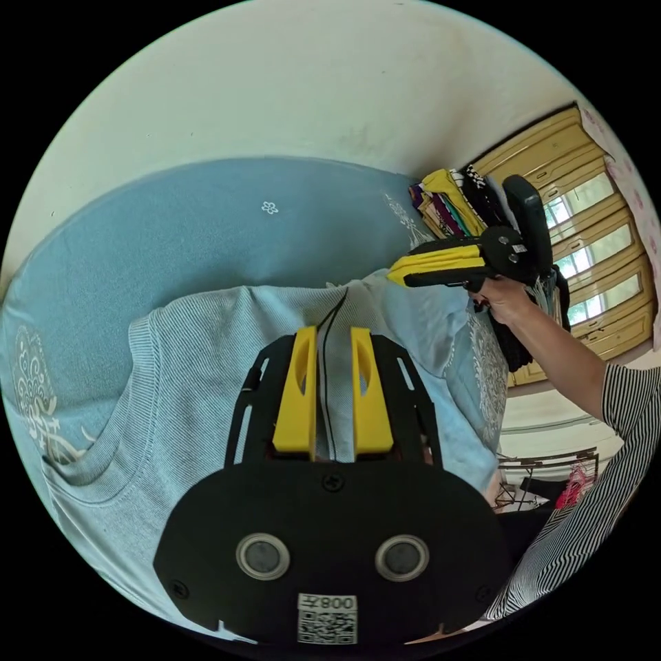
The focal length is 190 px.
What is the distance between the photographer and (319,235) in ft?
0.975

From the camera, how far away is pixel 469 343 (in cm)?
50.5

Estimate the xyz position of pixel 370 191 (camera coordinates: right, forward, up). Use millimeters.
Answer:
(98, 445, 403)

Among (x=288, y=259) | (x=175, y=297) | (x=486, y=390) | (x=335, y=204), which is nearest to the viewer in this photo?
(x=175, y=297)

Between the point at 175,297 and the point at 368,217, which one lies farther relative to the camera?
the point at 368,217

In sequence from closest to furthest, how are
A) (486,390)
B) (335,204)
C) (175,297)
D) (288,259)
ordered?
(175,297) → (288,259) → (335,204) → (486,390)

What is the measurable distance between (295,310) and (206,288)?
0.107 meters

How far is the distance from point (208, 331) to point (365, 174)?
24.99 inches

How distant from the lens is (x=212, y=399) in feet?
0.528

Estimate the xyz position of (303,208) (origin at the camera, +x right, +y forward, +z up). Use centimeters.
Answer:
(-5.4, 29.5, 22.5)

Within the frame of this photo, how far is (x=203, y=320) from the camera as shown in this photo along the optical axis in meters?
0.161

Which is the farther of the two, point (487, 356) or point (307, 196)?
point (487, 356)

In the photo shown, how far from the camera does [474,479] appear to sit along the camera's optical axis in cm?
36.7

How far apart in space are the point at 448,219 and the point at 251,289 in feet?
2.272

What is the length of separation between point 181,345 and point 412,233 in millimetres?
598

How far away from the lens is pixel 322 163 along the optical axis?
37.8 centimetres

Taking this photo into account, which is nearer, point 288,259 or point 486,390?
point 288,259

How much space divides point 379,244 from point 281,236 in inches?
8.74

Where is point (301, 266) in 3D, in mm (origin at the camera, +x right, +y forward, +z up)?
(-47, 260, 100)

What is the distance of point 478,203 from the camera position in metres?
0.436

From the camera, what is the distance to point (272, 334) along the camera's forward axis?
0.203 m

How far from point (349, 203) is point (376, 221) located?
7.8 cm

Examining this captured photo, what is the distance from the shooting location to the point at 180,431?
135mm
